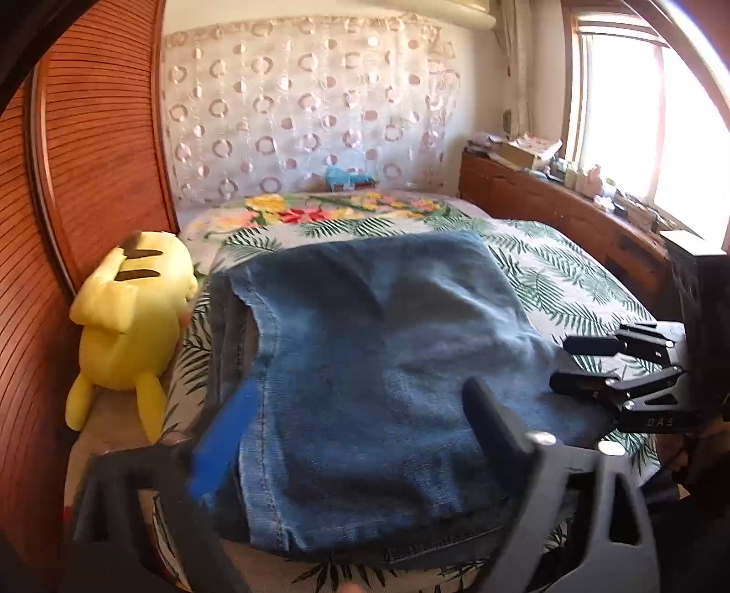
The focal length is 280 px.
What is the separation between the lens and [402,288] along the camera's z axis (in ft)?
0.730

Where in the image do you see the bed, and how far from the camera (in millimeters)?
(570,283), 333 millimeters

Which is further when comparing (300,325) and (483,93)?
(483,93)

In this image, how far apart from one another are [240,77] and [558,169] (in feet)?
7.291

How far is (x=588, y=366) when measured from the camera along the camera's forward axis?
0.610 ft

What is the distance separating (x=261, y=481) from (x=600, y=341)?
10.34 inches

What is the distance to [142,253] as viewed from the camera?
456 millimetres

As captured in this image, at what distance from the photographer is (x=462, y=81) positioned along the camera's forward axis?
5.216ft

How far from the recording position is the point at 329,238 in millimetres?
391

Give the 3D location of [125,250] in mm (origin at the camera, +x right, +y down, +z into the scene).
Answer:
(-473, -113, 421)

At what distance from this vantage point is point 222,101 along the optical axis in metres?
1.369

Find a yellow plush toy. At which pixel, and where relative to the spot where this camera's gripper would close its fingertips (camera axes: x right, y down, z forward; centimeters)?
(127, 319), offset (-35.4, -1.4, 19.7)

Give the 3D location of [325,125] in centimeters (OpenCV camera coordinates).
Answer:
(-23.3, -127.1, 169.0)

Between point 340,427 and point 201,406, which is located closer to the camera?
point 340,427

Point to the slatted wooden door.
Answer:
[91, 159]

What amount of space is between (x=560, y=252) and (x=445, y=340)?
1.310 ft

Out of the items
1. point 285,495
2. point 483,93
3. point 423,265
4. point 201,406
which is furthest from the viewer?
point 483,93

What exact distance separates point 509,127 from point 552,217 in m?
0.990

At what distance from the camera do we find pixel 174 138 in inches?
55.81

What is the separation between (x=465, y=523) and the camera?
0.109m
